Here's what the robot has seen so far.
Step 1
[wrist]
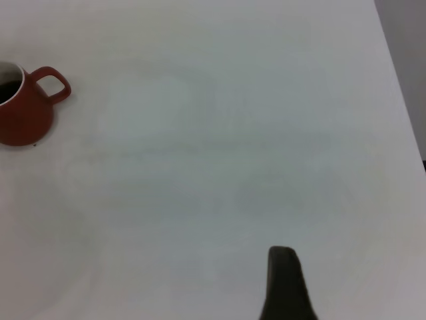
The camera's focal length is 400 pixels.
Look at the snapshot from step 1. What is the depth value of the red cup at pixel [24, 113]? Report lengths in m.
0.529 m.
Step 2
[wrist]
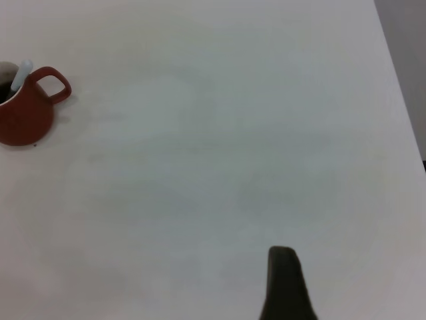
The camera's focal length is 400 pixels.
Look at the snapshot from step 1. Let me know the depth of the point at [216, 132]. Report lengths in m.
0.573 m.
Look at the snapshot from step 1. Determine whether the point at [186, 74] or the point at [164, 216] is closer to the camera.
The point at [164, 216].
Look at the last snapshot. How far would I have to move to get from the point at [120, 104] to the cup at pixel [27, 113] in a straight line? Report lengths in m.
0.130 m.
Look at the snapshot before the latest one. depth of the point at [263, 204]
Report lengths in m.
0.518 m.
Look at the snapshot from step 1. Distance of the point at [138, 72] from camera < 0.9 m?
Yes.
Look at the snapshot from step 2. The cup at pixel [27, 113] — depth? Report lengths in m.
0.532 m.
